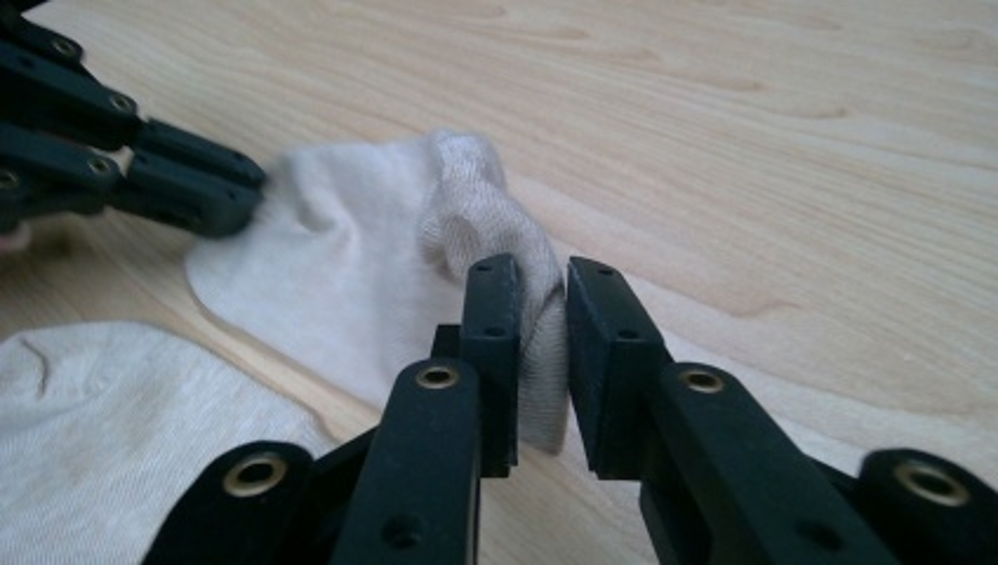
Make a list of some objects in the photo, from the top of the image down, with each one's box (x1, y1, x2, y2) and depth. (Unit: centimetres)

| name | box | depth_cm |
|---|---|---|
| white fabric | [186, 132, 567, 452] | 17.4 |
| white fabric | [0, 323, 334, 563] | 15.0 |

